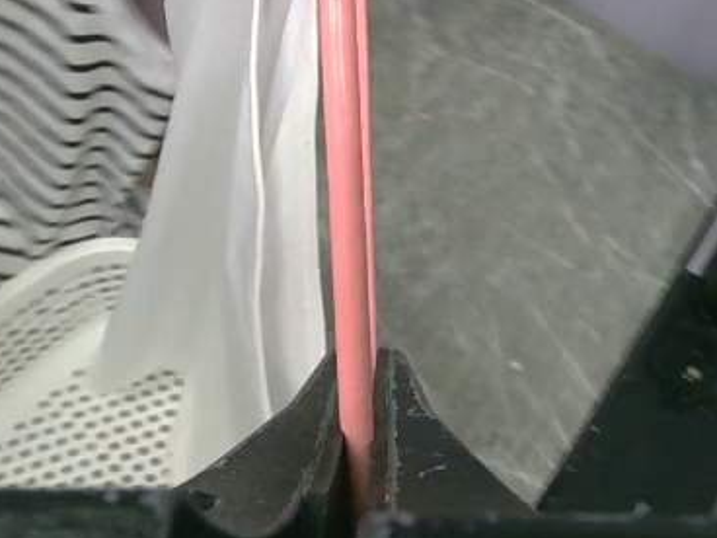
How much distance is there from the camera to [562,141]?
75.6cm

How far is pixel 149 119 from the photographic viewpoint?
44.1 cm

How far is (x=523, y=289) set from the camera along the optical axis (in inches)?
26.37

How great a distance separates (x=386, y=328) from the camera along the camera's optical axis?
2.081 feet

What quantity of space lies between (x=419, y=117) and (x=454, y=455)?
678mm

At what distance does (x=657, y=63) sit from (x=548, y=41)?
12.8 cm

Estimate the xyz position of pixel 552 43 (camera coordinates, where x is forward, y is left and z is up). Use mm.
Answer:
(819, -212, 245)

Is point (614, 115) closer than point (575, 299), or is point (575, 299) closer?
point (575, 299)

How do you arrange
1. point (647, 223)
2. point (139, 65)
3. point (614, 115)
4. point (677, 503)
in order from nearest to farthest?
point (139, 65)
point (677, 503)
point (647, 223)
point (614, 115)

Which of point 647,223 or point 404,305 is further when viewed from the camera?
point 647,223

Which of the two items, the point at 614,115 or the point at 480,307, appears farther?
the point at 614,115

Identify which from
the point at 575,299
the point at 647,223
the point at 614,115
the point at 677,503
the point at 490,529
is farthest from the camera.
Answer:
the point at 614,115

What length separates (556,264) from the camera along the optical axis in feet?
2.252

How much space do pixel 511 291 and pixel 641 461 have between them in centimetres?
17.8

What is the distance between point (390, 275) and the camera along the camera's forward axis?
659 mm

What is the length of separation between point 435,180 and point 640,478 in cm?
31.6

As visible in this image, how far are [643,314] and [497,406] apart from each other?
0.559 feet

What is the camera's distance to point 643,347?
651 millimetres

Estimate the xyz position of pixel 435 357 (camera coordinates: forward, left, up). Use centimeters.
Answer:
(62.8, -6.4, -7.3)

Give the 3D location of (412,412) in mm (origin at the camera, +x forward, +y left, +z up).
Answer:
(106, -8, -20)

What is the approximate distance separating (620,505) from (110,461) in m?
0.386

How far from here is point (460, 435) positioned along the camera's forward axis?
0.599 m

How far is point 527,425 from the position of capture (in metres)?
0.610
